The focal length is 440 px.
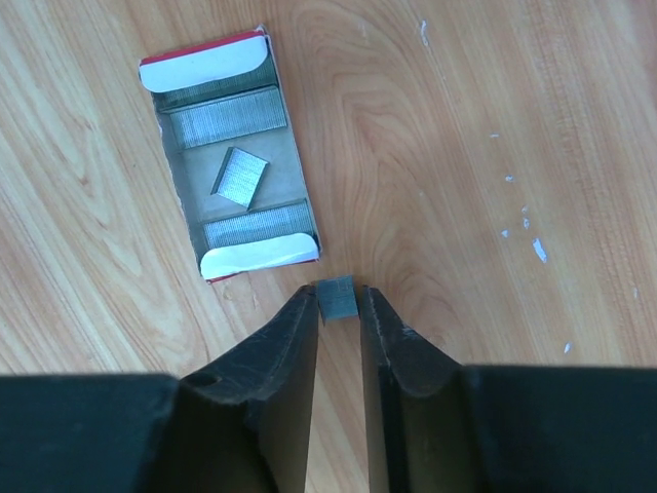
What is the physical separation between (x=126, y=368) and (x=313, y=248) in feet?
0.281

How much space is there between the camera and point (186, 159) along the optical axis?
5.47 inches

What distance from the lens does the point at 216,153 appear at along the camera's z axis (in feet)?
0.454

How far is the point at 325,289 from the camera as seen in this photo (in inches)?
5.89

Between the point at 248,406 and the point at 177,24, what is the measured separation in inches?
4.97

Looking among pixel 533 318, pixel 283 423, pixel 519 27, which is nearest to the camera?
pixel 283 423

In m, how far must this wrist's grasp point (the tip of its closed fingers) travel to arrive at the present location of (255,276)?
0.024

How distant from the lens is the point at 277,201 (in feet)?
0.465

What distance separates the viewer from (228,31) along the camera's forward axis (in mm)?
133

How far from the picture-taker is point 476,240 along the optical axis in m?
0.146

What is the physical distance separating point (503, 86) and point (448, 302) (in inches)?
2.83

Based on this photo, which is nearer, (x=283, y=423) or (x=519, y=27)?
(x=283, y=423)

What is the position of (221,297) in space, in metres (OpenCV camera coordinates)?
(-0.037, 0.018, 0.154)

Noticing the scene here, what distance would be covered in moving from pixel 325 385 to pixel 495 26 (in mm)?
131

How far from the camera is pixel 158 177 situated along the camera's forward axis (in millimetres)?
145

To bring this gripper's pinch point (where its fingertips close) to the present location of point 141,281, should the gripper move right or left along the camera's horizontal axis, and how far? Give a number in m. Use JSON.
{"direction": "left", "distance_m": 0.063}

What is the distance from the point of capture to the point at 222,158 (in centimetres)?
13.9

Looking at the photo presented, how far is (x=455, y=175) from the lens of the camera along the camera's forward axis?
14.1cm

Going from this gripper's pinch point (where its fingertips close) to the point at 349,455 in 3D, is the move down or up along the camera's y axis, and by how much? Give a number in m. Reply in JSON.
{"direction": "down", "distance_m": 0.063}

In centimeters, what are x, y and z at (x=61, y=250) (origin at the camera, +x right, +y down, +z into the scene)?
(-9.1, 0.1, 15.2)

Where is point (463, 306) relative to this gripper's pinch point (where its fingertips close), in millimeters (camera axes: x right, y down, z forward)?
(49, 4, 2)

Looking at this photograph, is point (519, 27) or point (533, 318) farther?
point (533, 318)

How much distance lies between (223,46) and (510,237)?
10.7 centimetres

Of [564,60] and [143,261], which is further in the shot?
[143,261]

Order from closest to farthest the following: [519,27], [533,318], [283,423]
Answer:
1. [283,423]
2. [519,27]
3. [533,318]

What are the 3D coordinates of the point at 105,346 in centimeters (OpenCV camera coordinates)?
(-8.0, 3.6, 16.0)

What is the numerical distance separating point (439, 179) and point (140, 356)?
12.3cm
